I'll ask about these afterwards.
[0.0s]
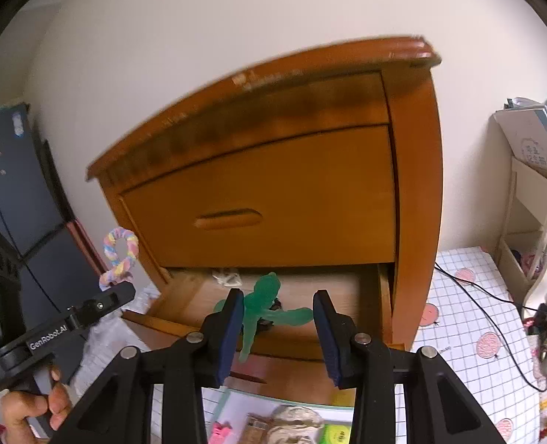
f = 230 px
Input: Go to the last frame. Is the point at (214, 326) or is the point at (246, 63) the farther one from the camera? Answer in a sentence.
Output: The point at (246, 63) is further.
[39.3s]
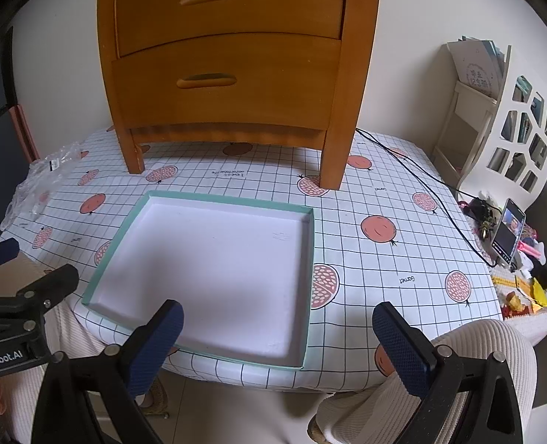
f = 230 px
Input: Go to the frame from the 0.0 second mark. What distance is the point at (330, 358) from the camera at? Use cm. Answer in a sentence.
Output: That's 7.2 cm.
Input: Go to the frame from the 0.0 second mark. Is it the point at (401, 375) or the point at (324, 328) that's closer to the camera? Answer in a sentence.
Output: The closer one is the point at (401, 375).
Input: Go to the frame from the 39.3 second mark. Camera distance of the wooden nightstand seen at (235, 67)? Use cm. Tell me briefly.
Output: Depth: 27.2 cm.
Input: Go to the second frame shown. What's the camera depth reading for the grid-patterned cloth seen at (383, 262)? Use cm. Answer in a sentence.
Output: That's 30.5 cm.
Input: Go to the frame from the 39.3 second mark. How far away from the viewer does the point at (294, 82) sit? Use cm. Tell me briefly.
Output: 28.3 cm, roughly.
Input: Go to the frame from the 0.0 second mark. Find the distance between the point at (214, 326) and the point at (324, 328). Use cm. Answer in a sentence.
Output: The distance is about 4.4 cm.
